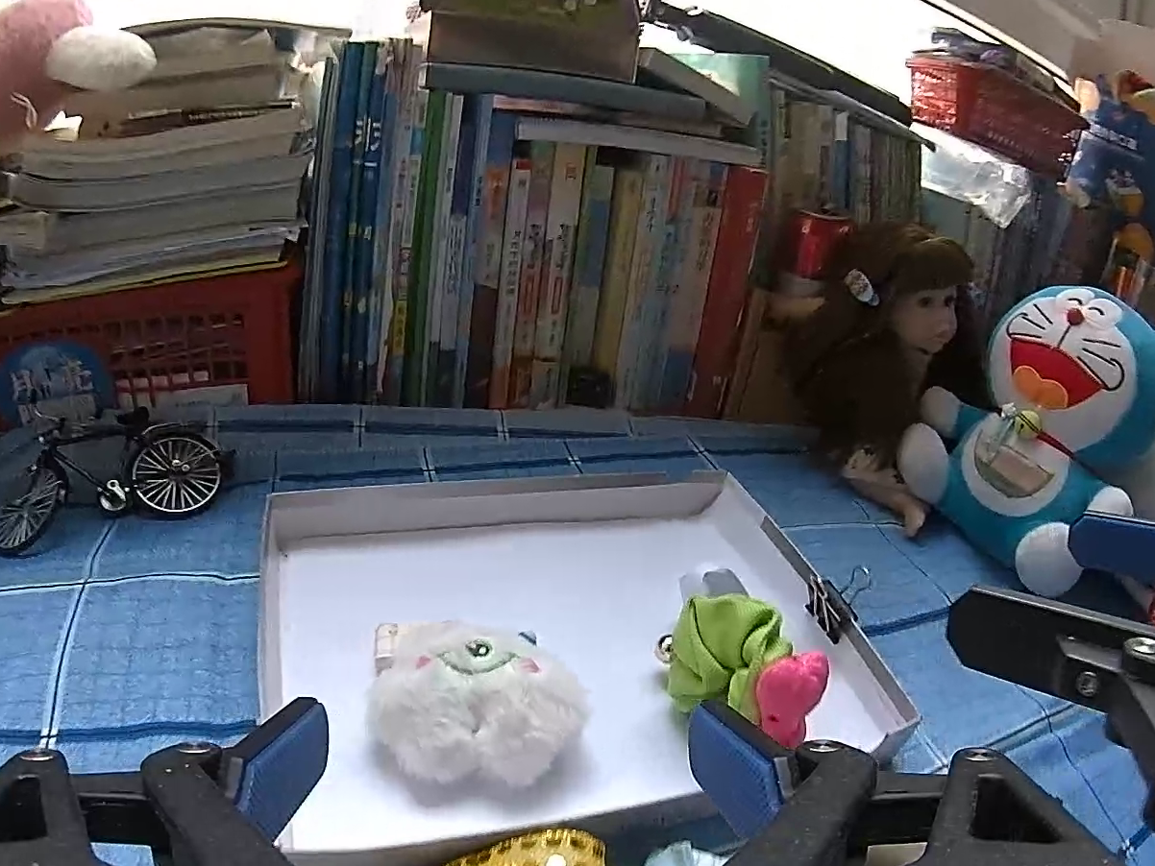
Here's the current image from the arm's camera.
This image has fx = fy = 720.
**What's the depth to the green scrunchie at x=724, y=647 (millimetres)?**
It's 306 millimetres away.

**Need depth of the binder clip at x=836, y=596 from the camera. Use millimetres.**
The depth is 373 millimetres.

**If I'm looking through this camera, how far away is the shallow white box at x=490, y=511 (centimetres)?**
About 44 centimetres from the camera.

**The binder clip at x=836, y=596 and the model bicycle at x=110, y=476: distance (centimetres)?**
The distance is about 46 centimetres.

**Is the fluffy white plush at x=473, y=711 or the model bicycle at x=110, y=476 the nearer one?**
The nearer one is the fluffy white plush.

